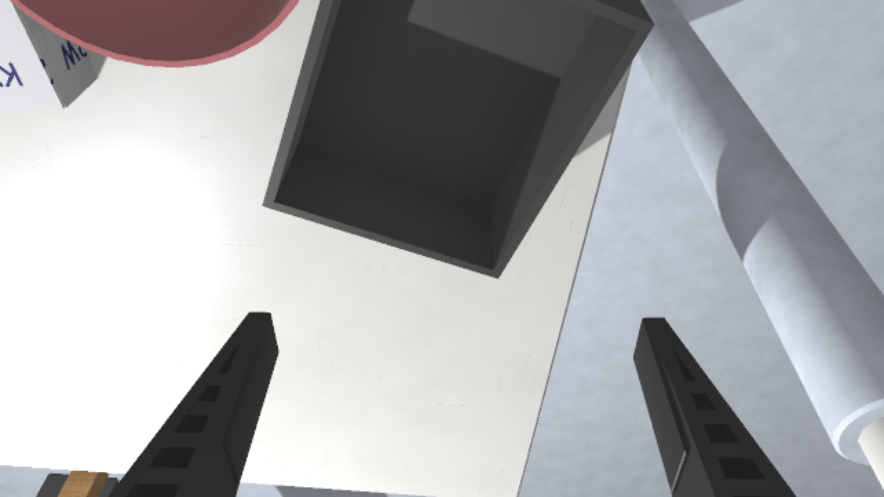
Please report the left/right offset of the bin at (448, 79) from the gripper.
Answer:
Looks like 0.2 inches to the left.
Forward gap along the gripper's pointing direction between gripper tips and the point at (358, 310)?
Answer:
8.7 inches ahead.
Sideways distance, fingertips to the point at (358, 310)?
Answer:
Something like 2.6 inches to the left.
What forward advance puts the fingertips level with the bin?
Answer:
8.3 inches more.
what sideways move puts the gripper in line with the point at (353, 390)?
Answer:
3.0 inches to the left, more or less.
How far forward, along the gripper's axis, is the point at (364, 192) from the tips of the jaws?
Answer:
That'd be 7.4 inches.
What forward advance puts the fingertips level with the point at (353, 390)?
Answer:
Approximately 8.8 inches.
